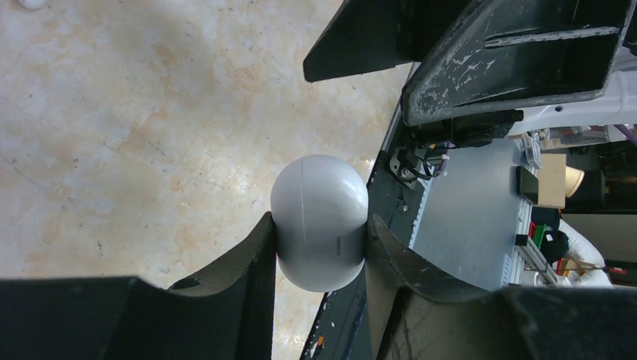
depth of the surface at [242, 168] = 322 mm
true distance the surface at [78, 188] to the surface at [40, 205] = 23 mm
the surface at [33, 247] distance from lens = 215 mm
